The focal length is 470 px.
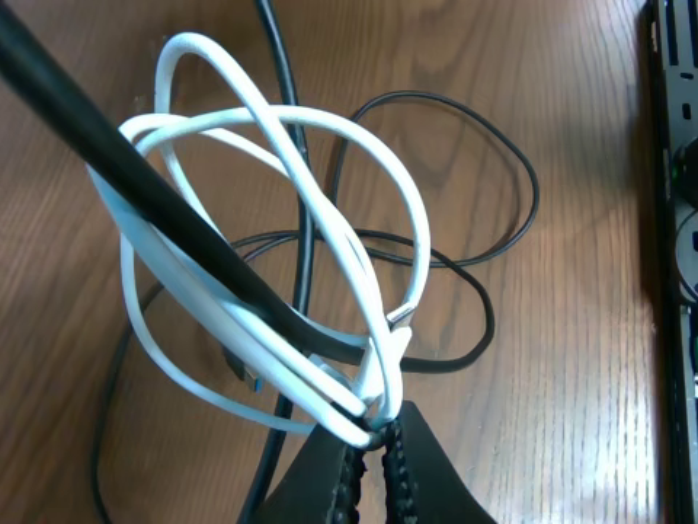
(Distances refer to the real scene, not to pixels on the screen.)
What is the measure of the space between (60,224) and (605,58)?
0.478 metres

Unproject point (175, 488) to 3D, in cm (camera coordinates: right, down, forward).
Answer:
(-10.9, 14.2, 30.2)

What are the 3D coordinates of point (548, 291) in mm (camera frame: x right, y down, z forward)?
(145, 22, 335)

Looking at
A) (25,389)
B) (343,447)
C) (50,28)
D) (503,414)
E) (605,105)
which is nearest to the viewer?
(343,447)

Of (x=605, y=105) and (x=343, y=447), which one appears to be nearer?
(x=343, y=447)

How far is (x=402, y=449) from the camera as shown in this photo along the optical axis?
72 mm

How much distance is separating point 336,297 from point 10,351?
22.9 centimetres

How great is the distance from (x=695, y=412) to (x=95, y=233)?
440 millimetres

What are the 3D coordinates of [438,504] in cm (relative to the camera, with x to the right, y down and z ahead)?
(1.1, 2.9, 5.6)

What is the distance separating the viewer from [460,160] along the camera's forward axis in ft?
1.234

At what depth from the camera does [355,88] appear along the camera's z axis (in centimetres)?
40.7

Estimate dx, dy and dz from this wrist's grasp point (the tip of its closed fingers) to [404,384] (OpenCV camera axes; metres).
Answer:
(0.033, 0.049, 0.221)

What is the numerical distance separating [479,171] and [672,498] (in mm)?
259

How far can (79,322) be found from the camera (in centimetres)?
34.4

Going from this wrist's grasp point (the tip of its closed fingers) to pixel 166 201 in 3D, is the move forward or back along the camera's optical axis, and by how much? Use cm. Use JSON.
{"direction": "back", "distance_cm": 2.2}

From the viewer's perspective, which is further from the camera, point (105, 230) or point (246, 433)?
point (105, 230)

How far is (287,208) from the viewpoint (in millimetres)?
368

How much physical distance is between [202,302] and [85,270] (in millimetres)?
321

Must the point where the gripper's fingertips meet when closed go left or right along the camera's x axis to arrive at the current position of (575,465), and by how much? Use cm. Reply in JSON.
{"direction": "right", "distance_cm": 14.0}

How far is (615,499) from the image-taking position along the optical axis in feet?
0.936

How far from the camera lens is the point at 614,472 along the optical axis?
0.291 meters

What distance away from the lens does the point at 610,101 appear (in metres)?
0.392

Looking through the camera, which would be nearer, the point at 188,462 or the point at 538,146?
the point at 188,462

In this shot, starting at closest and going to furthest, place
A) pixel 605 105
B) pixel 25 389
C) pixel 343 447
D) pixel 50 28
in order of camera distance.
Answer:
pixel 343 447 < pixel 25 389 < pixel 605 105 < pixel 50 28

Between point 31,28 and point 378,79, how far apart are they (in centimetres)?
32.6

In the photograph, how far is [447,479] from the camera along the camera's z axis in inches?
2.43

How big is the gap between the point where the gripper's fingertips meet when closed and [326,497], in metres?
0.037
